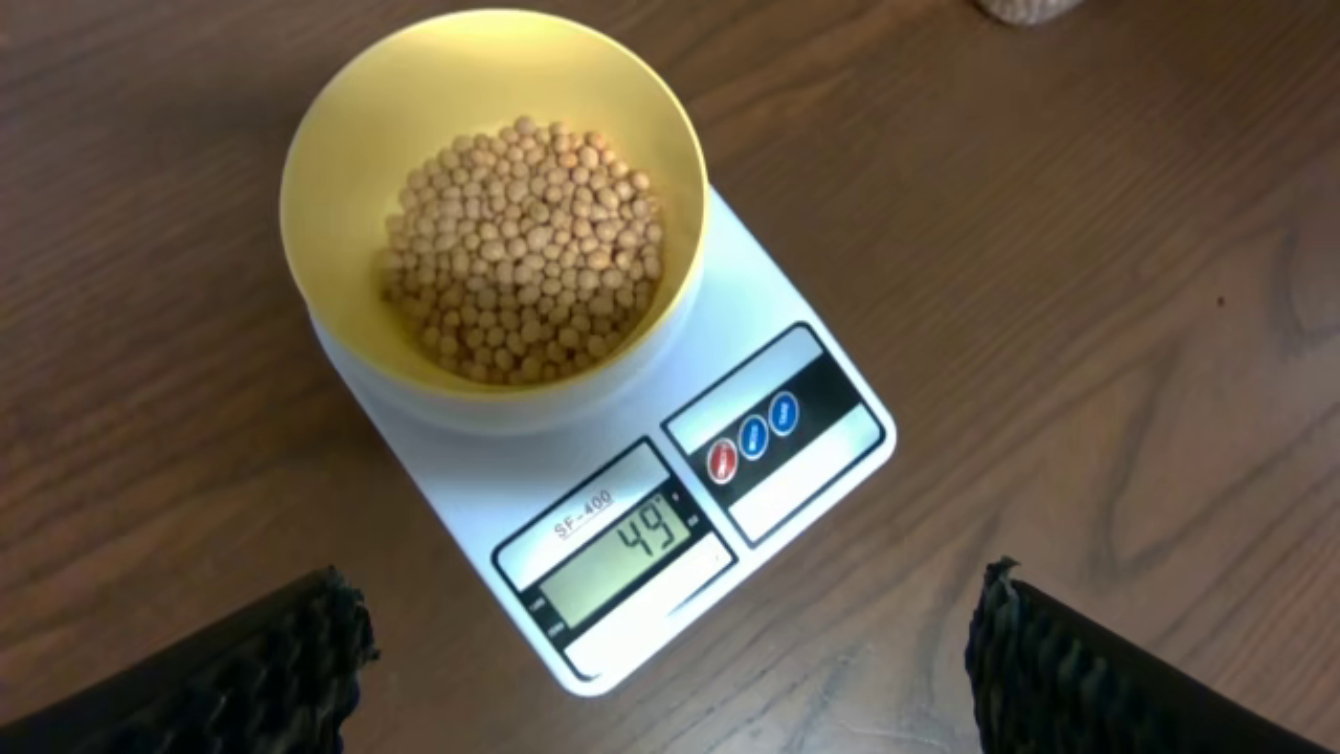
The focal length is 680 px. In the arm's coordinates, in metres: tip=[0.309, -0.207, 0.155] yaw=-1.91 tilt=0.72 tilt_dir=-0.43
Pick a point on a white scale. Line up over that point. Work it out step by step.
White scale: pixel (616, 514)
Spot straight below the gripper: (638, 583)
Error right in the image: about -0.008 m
Error up in the image: about 0.024 m
Image right, in the arm's axes = (cos(yaw), sin(yaw)) = (cos(-1.91), sin(-1.91)) = (-0.333, -0.943)
Image up, in the arm's axes = (-sin(yaw), cos(yaw)) = (0.943, -0.333)
Move = error right * image right + error up * image up = -0.008 * (-0.333, -0.943) + 0.024 * (0.943, -0.333) = (0.025, 0.000) m
Target = tip + move = (0.309, -0.207) + (0.025, 0.000) = (0.334, -0.207) m
Length of the move = sqrt(0.025^2 + 0.000^2) = 0.025 m
Already lined up (within 0.02 m)? 0.025 >= 0.02, so no
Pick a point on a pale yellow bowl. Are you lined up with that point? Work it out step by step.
Pale yellow bowl: pixel (482, 65)
Spot straight below the gripper: (638, 583)
Error right in the image: about -0.055 m
Error up in the image: about 0.159 m
Image right, in the arm's axes = (cos(yaw), sin(yaw)) = (cos(-1.91), sin(-1.91)) = (-0.333, -0.943)
Image up, in the arm's axes = (-sin(yaw), cos(yaw)) = (0.943, -0.333)
Move = error right * image right + error up * image up = -0.055 * (-0.333, -0.943) + 0.159 * (0.943, -0.333) = (0.168, -0.001) m
Target = tip + move = (0.309, -0.207) + (0.168, -0.001) = (0.477, -0.208) m
Length of the move = sqrt(0.168^2 + (-0.001)^2) = 0.168 m
Lined up (within 0.02 m)? 0.168 >= 0.02, so no
